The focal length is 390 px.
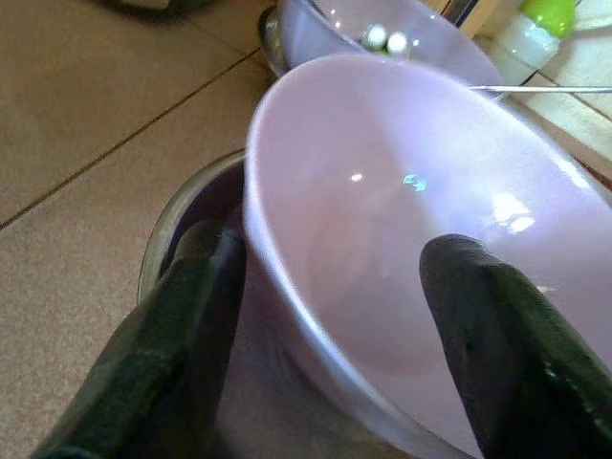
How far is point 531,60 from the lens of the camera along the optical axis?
0.348 metres

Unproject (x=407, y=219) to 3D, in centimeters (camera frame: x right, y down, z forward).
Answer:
(4.5, -0.4, 17.4)

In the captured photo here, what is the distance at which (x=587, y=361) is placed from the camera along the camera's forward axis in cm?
5.8

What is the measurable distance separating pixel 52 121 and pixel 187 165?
0.059 meters

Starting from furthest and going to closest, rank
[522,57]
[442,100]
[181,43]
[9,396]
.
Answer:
[522,57] > [181,43] > [442,100] > [9,396]

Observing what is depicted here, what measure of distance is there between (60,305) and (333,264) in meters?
0.096

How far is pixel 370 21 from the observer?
261 millimetres

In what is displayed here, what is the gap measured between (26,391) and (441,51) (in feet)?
0.943

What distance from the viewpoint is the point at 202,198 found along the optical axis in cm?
13.9

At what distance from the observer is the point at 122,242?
5.76 inches

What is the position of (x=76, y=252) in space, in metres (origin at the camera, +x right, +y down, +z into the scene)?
(-0.083, 0.009, 0.137)

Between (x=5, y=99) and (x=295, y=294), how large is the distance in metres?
0.170

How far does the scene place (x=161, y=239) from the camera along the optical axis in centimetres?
12.1

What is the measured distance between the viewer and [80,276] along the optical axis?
132 mm

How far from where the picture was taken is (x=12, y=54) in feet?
0.594

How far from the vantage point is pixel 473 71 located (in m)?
0.255

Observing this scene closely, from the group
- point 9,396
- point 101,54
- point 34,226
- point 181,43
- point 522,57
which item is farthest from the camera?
point 522,57

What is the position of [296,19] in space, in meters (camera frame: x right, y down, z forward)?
(-0.006, -0.098, 0.180)

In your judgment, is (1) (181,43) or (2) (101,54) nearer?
(2) (101,54)

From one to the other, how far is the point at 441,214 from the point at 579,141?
421 millimetres

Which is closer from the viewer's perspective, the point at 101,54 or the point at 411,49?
the point at 101,54

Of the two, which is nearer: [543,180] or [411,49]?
[543,180]

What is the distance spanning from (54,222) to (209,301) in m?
0.107
